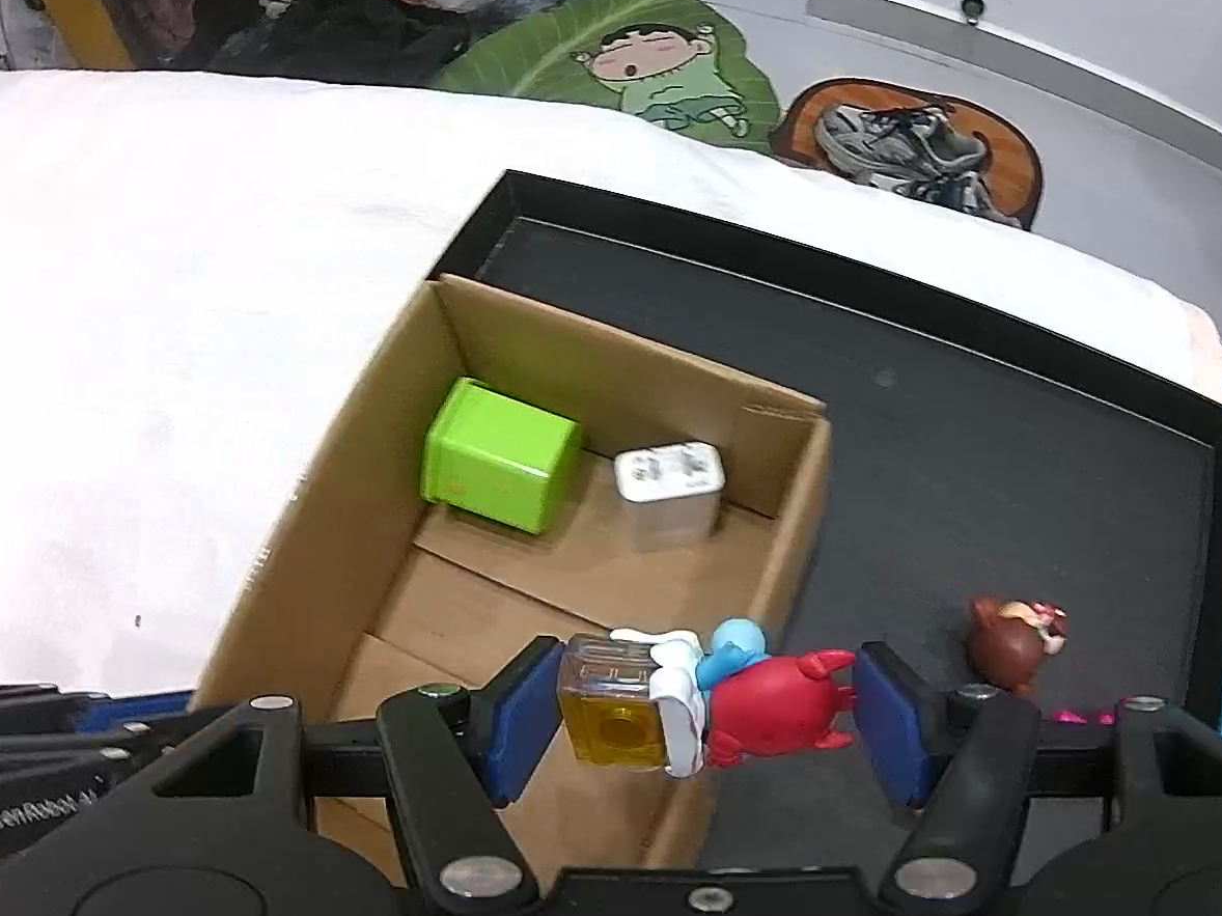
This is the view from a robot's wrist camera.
[request] Is the x-value of the white charger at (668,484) larger than that of the brown figurine in the image? Answer in JSON.
[reply] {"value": "no"}
[request] Suppose a toss meant for the green cube at (501,456) hit the brown figurine instead. Did it go wide to the right or left of the target, as seen by the camera? Answer in JSON.
[reply] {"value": "right"}
[request] Pushing it away from the image centre, which direction does the black tray at (1002,456) go: left or right? Answer in JSON.
[reply] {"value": "right"}
